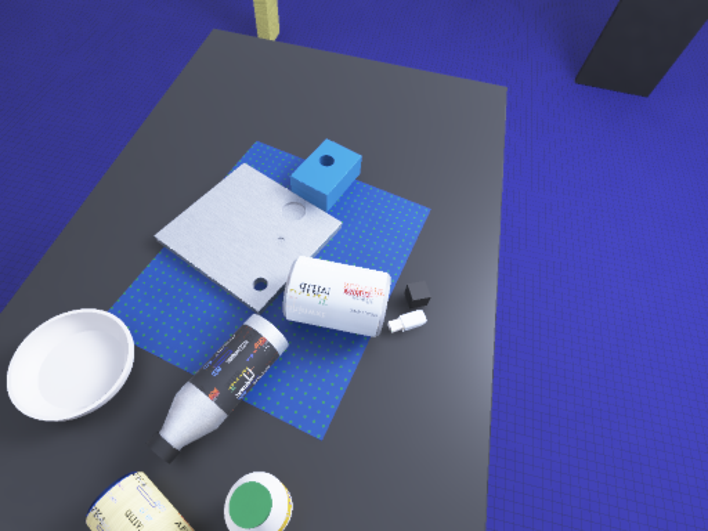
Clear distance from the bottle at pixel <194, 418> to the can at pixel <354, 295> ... 2.0 cm
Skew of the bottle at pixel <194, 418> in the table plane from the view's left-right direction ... 54 degrees
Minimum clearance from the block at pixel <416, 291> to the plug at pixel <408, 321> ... 0.8 cm
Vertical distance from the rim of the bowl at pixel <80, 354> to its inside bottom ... 2.2 cm
